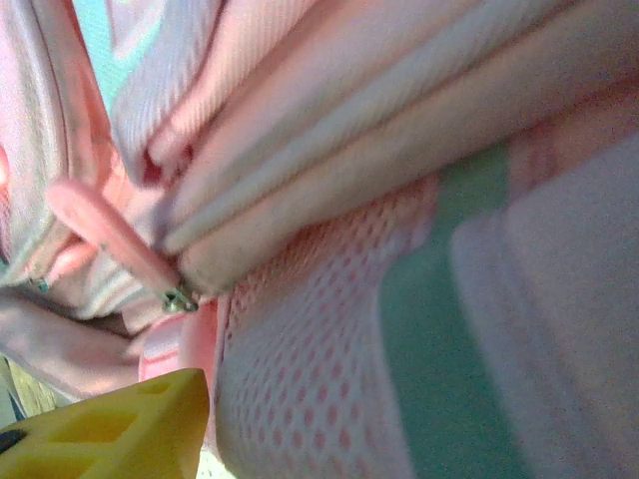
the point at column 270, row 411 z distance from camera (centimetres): 7.4
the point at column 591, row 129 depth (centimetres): 6.6
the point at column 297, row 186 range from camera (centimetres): 8.9
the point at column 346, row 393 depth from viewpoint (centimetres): 6.5
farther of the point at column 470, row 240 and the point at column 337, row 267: point at column 337, row 267
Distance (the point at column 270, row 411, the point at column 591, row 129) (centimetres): 7.6
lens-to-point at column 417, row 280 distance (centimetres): 6.5
